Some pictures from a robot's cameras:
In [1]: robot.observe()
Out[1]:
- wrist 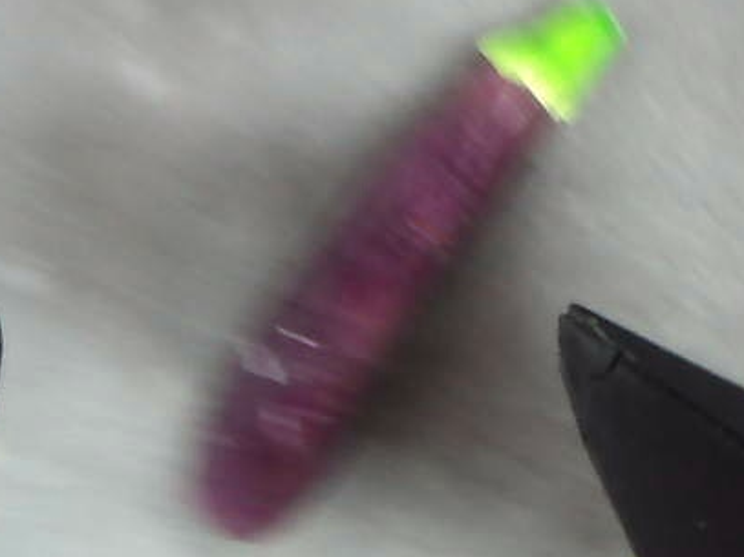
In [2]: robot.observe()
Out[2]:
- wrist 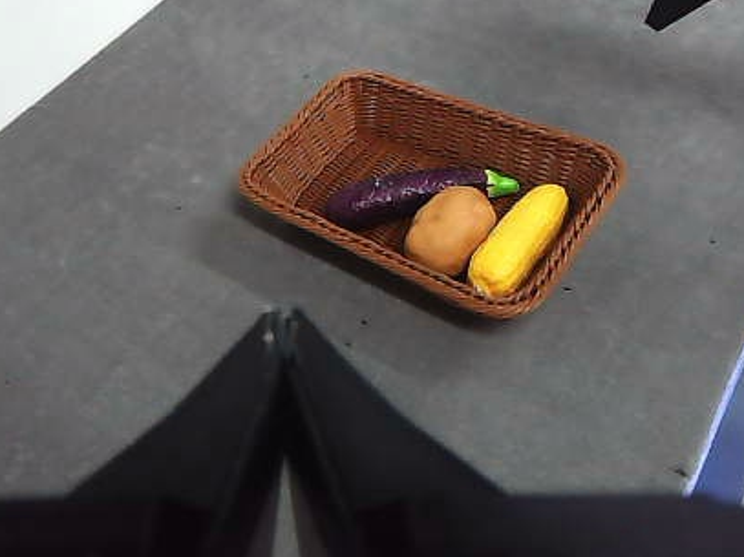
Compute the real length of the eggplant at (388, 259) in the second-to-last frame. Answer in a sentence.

The true length of the eggplant at (388, 259) in the second-to-last frame, not its pixel size, is 0.181 metres.

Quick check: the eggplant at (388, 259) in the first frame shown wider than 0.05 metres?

No.

